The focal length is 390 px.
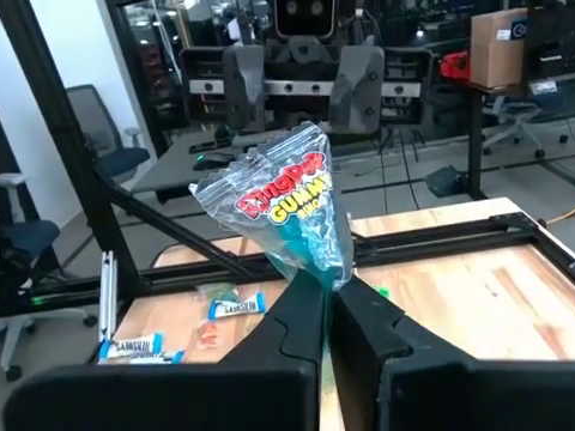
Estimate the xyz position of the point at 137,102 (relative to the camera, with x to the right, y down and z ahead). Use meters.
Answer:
(-1.396, -1.052, 3.608)

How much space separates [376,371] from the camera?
0.061m

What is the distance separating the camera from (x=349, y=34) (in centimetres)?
29.1

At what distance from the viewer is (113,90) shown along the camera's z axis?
11.223ft

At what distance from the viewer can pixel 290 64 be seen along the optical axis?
285 millimetres

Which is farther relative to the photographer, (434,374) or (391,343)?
(391,343)

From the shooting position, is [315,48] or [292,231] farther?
[315,48]

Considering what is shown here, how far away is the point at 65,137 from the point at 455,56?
2.628m

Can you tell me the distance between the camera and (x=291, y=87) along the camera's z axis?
0.289 meters

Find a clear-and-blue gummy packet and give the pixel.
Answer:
(286, 198)

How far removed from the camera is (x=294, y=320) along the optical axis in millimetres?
72

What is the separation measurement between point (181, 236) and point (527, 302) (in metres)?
0.553

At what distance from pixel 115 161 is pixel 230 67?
3.248 m

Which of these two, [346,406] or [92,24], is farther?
[92,24]

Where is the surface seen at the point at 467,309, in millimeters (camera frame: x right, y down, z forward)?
(260, 135, 554)

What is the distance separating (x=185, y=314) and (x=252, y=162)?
1.988 feet

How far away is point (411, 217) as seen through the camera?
821 millimetres

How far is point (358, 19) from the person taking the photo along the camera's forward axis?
31.1 centimetres
